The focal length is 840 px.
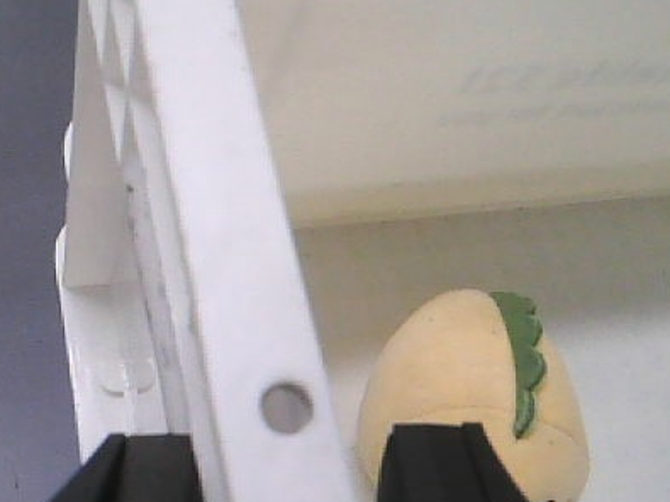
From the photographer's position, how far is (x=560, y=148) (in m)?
0.366

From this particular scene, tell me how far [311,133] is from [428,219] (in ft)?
0.349

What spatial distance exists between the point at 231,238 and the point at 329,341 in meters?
0.266

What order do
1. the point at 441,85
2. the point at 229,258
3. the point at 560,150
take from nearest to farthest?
the point at 229,258, the point at 441,85, the point at 560,150

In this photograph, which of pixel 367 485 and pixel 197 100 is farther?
pixel 367 485

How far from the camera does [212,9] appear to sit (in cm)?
11.5

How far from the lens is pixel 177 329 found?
0.342 ft

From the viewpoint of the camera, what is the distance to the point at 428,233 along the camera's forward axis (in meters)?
0.392

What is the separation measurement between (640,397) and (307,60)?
0.223m

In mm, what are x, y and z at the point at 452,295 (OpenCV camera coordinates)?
(43, 17, 309)

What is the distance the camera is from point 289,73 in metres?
0.272

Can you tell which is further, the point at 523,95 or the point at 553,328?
the point at 553,328

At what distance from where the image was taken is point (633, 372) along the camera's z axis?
0.386 metres

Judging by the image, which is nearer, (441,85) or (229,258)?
(229,258)

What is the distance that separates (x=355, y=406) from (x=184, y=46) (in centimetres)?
25.1

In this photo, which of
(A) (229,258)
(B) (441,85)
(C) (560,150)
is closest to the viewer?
(A) (229,258)

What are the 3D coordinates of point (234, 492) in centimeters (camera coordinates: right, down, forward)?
(-1.0, 2.5, 8.6)

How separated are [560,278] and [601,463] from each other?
0.290ft

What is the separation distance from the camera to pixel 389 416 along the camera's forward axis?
10.99 inches

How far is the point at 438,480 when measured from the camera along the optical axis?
91mm

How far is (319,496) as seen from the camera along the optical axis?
0.089 meters

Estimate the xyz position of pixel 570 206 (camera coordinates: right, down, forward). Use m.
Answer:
(0.116, -0.022, 0.421)
